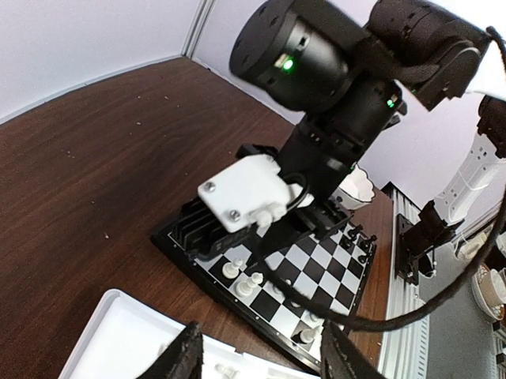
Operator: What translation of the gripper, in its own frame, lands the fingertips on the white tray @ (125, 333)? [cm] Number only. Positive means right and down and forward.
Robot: [-14, 13, 8]
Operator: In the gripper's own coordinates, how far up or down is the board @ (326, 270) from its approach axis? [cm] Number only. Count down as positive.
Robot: 17
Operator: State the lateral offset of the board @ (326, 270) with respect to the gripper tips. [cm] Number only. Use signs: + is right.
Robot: 9
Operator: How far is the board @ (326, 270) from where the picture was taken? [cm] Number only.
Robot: 38
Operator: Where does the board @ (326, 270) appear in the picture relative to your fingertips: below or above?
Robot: above
